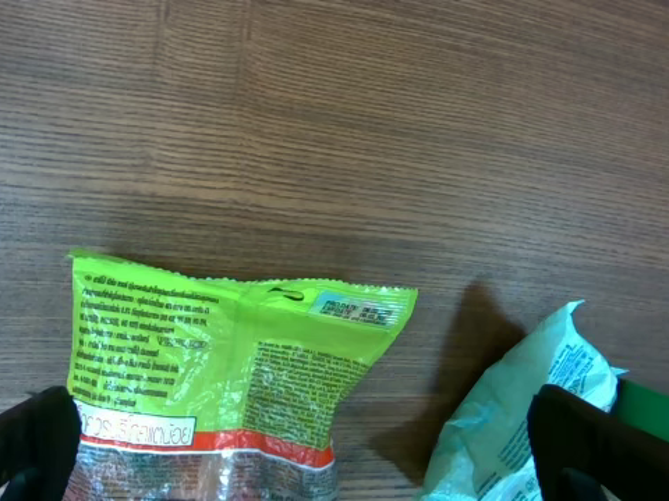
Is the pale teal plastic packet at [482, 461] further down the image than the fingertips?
yep
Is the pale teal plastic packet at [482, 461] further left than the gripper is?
nope
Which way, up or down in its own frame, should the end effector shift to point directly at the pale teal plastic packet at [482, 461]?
down
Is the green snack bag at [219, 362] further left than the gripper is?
yep
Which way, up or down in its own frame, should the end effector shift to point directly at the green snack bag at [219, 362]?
down
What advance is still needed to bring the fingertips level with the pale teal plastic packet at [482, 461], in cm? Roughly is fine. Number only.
8
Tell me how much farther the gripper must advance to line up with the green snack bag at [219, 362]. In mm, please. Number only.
71
